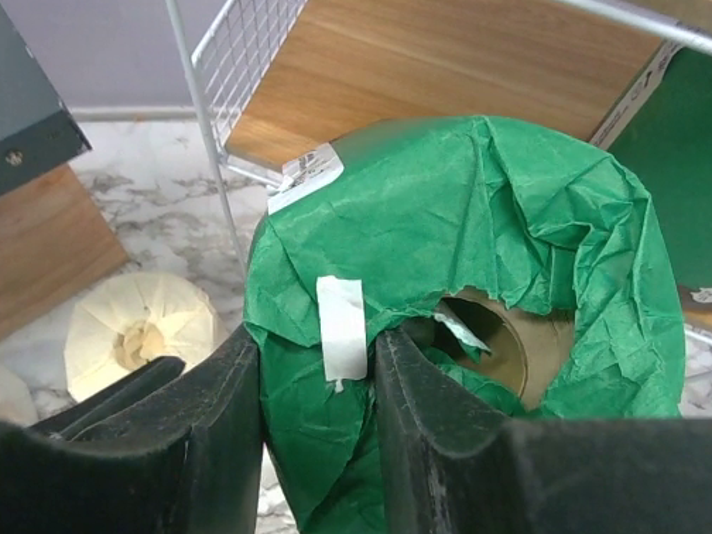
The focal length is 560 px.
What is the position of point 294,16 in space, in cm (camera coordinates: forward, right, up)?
(32.8, -3.7, 15.0)

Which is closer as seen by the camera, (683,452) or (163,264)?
(683,452)

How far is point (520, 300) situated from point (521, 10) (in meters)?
0.273

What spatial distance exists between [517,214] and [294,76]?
218 millimetres

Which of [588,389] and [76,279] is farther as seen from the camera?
[76,279]

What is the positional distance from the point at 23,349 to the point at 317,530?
45.8cm

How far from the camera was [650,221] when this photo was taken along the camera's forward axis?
132mm

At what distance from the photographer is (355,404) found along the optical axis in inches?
4.91

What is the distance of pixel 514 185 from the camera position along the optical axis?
0.415ft

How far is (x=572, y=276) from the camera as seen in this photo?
13.4cm

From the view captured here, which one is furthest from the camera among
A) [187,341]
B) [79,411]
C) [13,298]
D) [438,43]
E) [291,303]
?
[13,298]

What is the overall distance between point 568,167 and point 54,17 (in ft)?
1.698

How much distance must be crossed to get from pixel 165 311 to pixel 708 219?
0.333m

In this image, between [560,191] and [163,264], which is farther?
[163,264]

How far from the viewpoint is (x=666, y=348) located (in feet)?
0.428

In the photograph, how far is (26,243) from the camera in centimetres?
51.2

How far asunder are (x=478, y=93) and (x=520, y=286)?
212 mm

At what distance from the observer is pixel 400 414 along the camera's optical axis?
0.272ft

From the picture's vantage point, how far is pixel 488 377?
143 mm

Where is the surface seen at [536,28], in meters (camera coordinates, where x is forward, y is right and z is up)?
(0.336, 0.110, 0.146)

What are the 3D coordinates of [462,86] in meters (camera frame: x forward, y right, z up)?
(0.317, 0.061, 0.104)

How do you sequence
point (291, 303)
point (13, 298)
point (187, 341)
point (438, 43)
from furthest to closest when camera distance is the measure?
point (13, 298) > point (187, 341) > point (438, 43) > point (291, 303)

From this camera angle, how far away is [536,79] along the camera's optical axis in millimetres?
322
